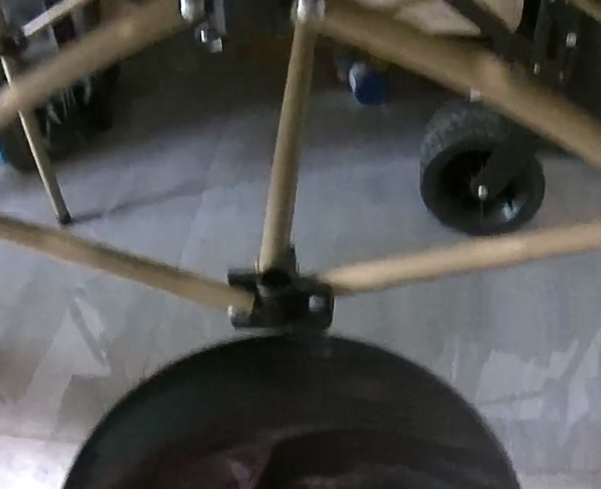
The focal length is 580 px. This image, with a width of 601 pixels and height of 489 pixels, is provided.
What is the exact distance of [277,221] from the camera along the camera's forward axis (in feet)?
0.972

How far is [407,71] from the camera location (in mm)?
1153

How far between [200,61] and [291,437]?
42.19 inches

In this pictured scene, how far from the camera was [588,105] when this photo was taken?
2.565 ft

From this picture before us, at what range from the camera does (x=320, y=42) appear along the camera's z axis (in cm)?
118.6

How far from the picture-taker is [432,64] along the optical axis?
0.175 metres

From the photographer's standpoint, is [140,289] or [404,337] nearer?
[404,337]

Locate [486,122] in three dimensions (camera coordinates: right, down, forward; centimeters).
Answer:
(22.9, -15.9, 69.0)

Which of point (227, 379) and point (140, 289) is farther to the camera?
point (140, 289)

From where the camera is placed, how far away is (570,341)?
0.635 meters

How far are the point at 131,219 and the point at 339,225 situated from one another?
11.92 inches

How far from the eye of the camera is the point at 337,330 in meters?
0.659

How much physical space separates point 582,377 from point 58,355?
0.617 meters

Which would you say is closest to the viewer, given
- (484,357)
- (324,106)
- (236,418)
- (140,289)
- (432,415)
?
(432,415)

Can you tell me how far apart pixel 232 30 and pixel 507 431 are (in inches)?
20.11

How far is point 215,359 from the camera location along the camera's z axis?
299 mm

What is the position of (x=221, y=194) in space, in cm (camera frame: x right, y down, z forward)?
(-11.7, -7.7, 86.2)

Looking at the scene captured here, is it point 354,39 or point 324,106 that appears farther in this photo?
point 324,106

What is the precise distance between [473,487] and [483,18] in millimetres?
547

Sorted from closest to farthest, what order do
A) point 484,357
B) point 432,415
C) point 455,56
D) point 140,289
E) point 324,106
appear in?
point 455,56, point 432,415, point 484,357, point 140,289, point 324,106

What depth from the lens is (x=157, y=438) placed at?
297 mm

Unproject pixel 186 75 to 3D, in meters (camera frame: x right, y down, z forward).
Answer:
(-0.238, -0.368, 1.193)

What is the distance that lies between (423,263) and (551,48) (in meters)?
0.494
